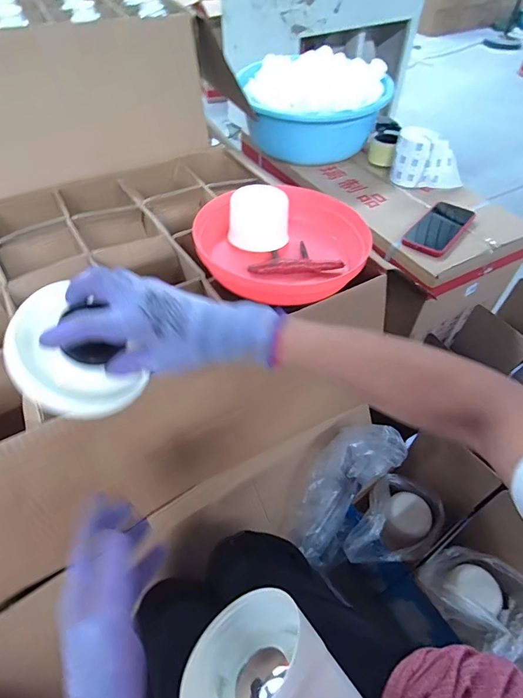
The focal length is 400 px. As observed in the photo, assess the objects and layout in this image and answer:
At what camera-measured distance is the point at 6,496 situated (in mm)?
393

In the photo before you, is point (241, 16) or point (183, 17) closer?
point (183, 17)

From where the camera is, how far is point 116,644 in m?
0.272

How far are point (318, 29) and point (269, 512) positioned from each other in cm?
192.1

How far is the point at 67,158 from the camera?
2.235ft

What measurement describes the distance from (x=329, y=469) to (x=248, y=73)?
3.165 feet

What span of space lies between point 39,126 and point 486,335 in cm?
93.1

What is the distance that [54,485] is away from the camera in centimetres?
41.9

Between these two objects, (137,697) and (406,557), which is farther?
(406,557)

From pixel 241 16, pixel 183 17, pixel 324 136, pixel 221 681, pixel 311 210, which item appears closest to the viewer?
pixel 221 681

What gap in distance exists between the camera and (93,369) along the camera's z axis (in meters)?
0.360

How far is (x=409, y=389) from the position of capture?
0.329m

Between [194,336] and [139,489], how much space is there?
0.290 m

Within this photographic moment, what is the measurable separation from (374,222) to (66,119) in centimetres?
58.0

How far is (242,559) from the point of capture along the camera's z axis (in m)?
0.464

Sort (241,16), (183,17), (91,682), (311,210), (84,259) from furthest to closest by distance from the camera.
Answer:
(241,16)
(183,17)
(311,210)
(84,259)
(91,682)

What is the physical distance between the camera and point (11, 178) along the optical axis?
652 millimetres

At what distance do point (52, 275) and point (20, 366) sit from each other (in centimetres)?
25.0

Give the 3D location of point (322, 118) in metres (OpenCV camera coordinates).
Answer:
(0.124, -0.470, 0.815)

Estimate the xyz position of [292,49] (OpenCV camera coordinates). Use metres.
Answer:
(0.133, -1.286, 1.717)

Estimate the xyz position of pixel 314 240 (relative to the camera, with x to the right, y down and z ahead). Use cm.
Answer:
(8.1, -16.5, 60.6)

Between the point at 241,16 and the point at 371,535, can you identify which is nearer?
the point at 371,535

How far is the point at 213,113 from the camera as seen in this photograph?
1232mm
